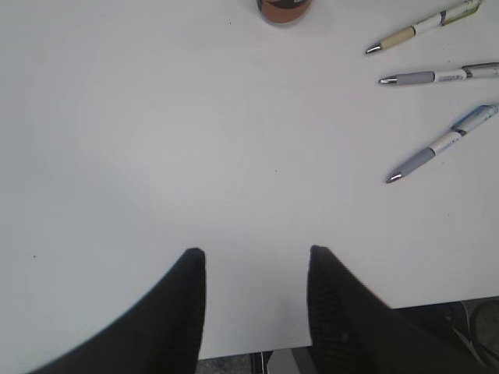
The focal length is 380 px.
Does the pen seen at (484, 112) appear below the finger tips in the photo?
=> no
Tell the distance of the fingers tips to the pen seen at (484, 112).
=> roughly 374 millimetres
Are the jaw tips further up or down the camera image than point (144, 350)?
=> up
